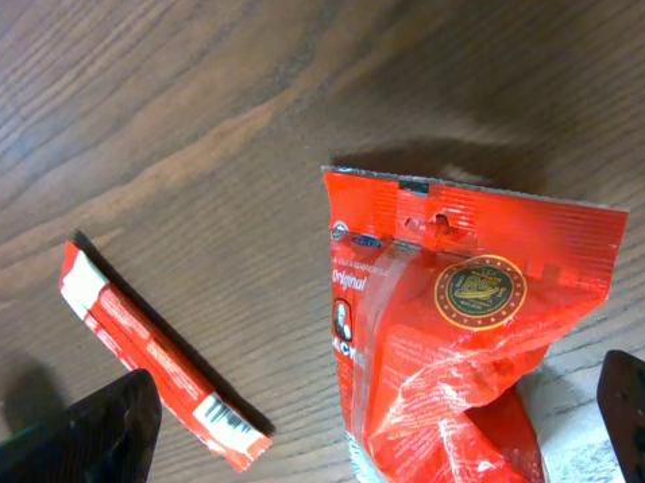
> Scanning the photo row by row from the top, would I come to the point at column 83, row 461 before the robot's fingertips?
No.
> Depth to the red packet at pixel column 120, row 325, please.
234 mm.
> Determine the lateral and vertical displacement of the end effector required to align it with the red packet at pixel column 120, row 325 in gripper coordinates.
133 mm to the left and 69 mm down.
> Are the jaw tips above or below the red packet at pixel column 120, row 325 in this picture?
Below.
